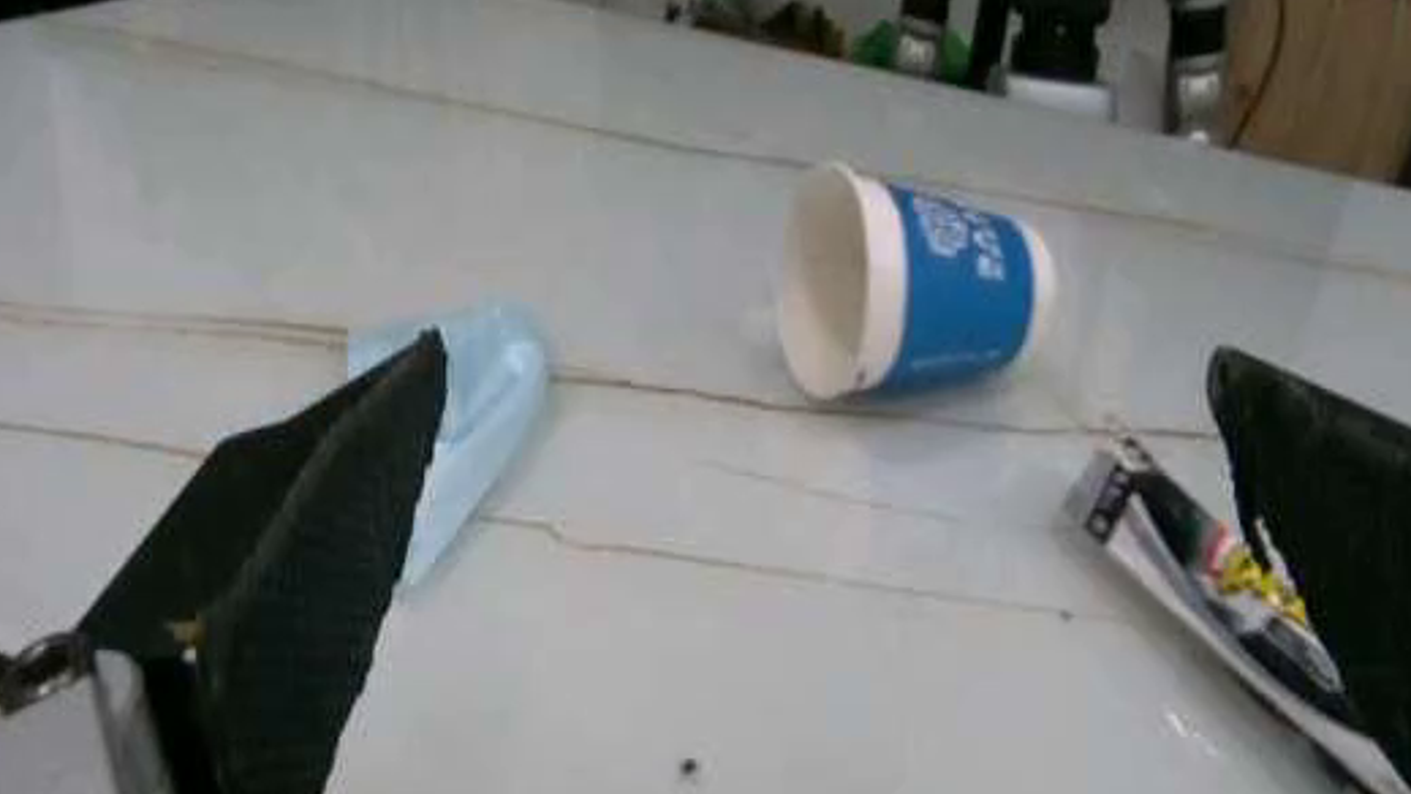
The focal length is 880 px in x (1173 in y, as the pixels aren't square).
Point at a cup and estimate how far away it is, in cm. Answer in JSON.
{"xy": [912, 289], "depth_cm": 38.5}
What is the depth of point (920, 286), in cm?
38.7
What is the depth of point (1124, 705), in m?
0.299
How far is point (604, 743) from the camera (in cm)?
26.7
